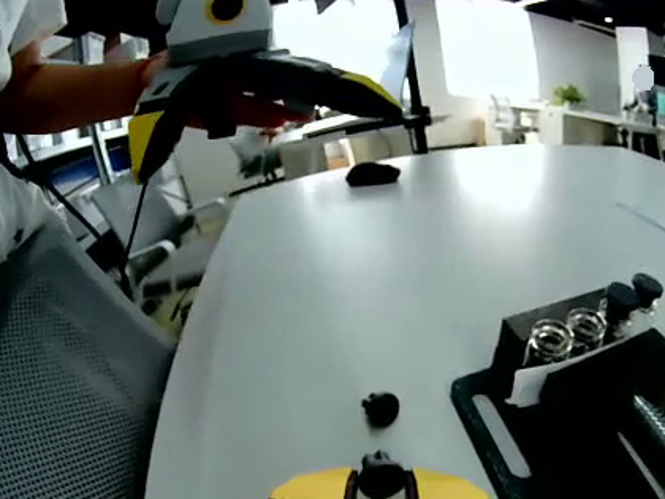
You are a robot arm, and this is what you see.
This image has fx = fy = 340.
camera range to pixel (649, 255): 233 mm
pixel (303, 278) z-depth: 318 mm
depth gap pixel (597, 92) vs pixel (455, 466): 3906 mm
